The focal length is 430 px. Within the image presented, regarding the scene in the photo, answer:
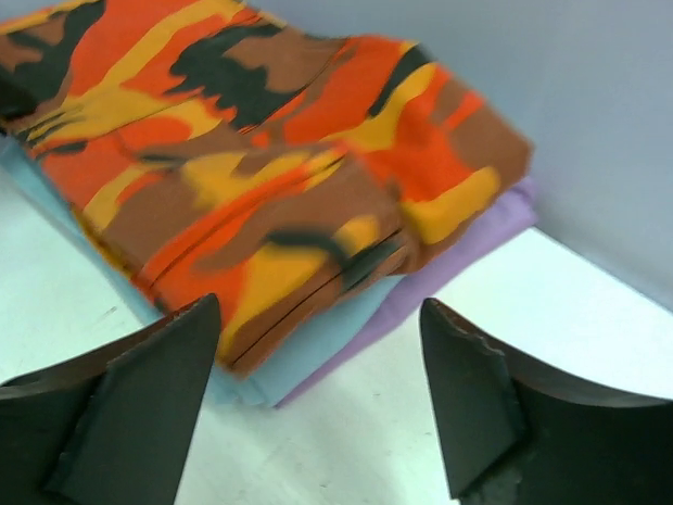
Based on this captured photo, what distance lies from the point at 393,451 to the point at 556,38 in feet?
0.886

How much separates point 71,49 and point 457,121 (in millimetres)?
301

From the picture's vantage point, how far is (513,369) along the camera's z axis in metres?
0.084

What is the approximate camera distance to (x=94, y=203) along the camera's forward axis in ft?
0.824

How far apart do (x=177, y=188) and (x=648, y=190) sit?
0.300m

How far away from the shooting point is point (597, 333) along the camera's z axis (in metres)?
0.289

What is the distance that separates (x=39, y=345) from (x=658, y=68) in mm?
409

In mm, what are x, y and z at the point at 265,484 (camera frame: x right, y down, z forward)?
(-39, 126, 227)

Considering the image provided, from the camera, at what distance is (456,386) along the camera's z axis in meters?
0.105

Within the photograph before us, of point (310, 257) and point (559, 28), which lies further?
point (559, 28)

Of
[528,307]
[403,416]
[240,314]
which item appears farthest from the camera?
[528,307]

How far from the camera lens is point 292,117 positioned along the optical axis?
0.980 feet

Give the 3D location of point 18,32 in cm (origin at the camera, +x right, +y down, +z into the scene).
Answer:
(-24.5, -17.0, 32.9)

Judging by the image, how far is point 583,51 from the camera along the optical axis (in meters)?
0.259

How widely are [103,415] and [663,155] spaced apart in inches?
12.52

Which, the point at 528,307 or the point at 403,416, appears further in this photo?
the point at 528,307

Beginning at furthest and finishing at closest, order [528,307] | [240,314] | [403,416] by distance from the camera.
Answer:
1. [528,307]
2. [403,416]
3. [240,314]

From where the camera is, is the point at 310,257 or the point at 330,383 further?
the point at 330,383

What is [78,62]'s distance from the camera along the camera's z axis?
328mm

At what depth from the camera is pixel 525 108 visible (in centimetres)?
30.5

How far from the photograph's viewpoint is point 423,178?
0.249 metres

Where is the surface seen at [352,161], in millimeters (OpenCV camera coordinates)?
(9, -53, 249)

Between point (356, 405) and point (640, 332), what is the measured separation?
0.206 metres
